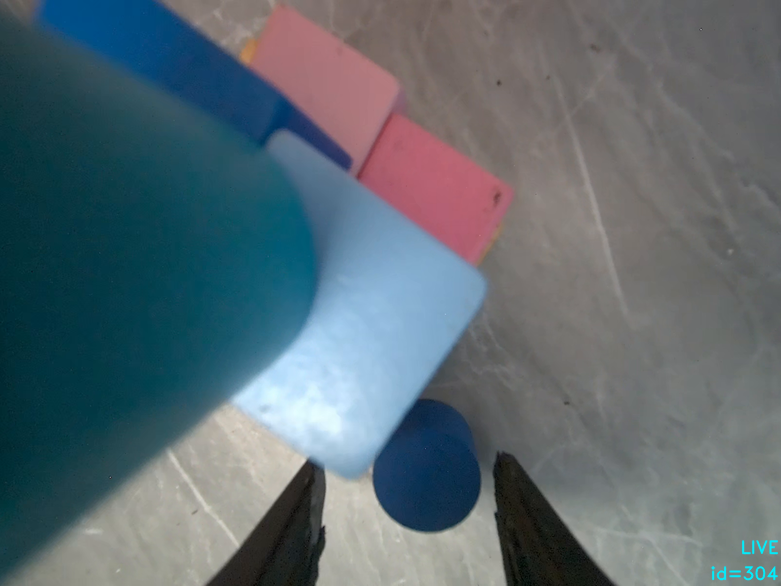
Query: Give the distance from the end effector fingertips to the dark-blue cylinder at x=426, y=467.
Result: 8 mm
